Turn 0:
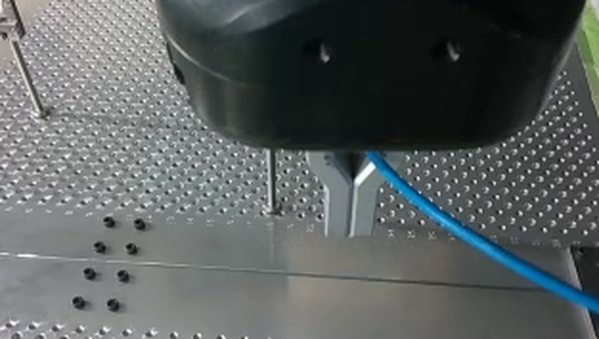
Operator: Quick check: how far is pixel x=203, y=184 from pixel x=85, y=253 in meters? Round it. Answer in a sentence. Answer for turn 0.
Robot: The distance from pixel x=203, y=184 to pixel x=85, y=253 is 0.14 m.
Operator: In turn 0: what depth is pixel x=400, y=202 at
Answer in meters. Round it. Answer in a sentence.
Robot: Along the camera's viewing axis, pixel x=400, y=202 is 0.60 m out.
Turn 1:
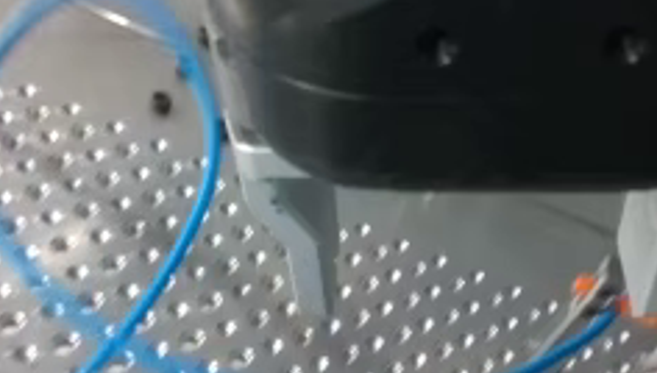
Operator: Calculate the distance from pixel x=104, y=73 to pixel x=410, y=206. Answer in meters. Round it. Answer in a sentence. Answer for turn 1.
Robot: The real-world distance between pixel x=104, y=73 and pixel x=410, y=206 is approximately 0.16 m.
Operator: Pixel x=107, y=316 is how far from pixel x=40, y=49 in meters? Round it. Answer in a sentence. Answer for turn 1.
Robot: A string stretched from pixel x=40, y=49 to pixel x=107, y=316 would measure 0.15 m.
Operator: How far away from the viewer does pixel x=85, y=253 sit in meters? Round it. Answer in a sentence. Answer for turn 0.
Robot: From the lens, pixel x=85, y=253 is about 0.55 m away.
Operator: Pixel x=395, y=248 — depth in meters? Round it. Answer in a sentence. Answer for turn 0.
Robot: Pixel x=395, y=248 appears at a camera distance of 0.56 m.
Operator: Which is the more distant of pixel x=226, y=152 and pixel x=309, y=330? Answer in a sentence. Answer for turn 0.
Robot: For pixel x=226, y=152 versus pixel x=309, y=330, the deeper object is pixel x=226, y=152.
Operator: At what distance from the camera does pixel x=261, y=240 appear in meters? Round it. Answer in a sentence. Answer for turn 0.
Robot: The image puts pixel x=261, y=240 at a depth of 0.56 m.
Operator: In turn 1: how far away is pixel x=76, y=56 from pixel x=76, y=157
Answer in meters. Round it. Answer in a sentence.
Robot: As the crow flies, pixel x=76, y=157 to pixel x=76, y=56 is 0.06 m.
